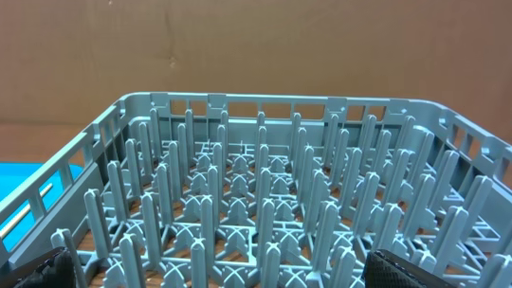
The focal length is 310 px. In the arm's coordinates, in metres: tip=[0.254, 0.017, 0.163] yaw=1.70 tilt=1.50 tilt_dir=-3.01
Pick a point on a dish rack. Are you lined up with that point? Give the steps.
Dish rack: at (235, 198)
Spot straight below the gripper: below the picture
Error right in the picture ≈ 0.019 m
Error up in the picture ≈ 0.238 m
Picture right, in the arm's axes = (cos(yaw), sin(yaw)) = (cos(1.70), sin(1.70)) = (-0.129, 0.992)
Picture up, in the arm's axes = (-sin(yaw), cos(yaw)) = (-0.992, -0.129)
Move = error right × picture right + error up × picture up = 0.019 × (-0.129, 0.992) + 0.238 × (-0.992, -0.129) = (-0.239, -0.012) m
Goal = tip + move = (0.254, 0.017) + (-0.239, -0.012) = (0.015, 0.005) m
Length of the move = √((-0.239)² + (-0.012)²) = 0.239 m
Lined up (within 0.02 m)? 0.239 ≥ 0.02, so no
